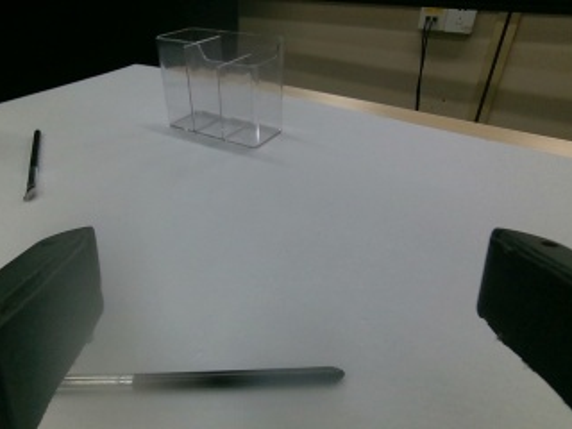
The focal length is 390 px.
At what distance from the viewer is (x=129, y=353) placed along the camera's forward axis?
0.20 m

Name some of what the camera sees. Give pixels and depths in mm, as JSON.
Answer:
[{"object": "organizer", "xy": [222, 84], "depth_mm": 384}]

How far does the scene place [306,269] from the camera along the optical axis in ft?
0.85

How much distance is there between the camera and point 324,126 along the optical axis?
1.505 ft

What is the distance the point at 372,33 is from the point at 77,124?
1282 mm

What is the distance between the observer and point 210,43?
16.11 inches

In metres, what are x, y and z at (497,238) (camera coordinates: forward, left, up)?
(0.080, -0.042, -0.005)

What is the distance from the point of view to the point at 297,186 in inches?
13.60

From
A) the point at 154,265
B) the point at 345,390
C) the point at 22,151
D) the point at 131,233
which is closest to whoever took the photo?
the point at 345,390

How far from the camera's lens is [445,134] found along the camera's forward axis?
1.452 feet

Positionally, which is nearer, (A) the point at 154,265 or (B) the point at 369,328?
(B) the point at 369,328

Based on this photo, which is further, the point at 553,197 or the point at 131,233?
the point at 553,197

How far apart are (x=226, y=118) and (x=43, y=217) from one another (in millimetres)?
198

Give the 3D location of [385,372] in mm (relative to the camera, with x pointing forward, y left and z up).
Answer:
(199, -49, -79)

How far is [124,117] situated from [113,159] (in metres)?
0.12

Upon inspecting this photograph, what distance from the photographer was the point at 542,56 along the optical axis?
4.179 ft

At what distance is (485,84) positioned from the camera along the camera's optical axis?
4.530 ft

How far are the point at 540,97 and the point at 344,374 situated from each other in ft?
4.79
